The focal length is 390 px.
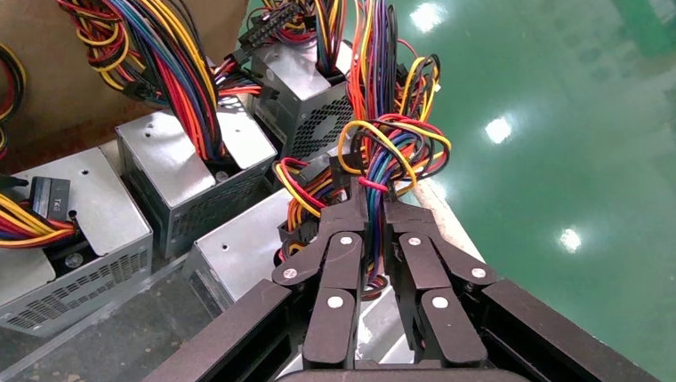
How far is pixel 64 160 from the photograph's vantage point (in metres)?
0.225

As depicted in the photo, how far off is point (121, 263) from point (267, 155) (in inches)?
4.57

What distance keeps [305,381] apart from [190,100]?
18.7cm

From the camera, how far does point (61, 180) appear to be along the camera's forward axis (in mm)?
211

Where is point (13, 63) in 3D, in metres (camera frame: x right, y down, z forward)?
(-0.192, -0.075, 0.230)

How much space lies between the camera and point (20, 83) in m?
0.239

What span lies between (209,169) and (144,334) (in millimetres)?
166

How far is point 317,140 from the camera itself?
375mm

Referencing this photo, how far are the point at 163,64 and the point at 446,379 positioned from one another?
0.681 feet

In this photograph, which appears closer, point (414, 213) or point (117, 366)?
point (414, 213)

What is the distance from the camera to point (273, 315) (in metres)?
0.089

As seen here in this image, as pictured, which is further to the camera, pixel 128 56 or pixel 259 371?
pixel 128 56

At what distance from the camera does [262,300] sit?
0.299 feet

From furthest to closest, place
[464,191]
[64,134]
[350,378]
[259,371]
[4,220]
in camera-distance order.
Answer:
[464,191] → [64,134] → [4,220] → [259,371] → [350,378]

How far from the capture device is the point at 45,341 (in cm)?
29.7

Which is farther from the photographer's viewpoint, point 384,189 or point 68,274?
point 68,274

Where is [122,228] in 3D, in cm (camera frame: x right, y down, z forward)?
(-12.3, 2.2, 22.3)

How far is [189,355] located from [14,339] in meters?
0.310

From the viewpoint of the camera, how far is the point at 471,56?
6.399 feet

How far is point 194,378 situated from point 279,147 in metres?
0.297

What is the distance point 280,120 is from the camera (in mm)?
333

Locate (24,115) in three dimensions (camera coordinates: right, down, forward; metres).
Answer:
(-0.218, -0.053, 0.272)

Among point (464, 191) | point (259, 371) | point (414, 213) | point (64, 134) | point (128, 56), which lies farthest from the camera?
point (464, 191)
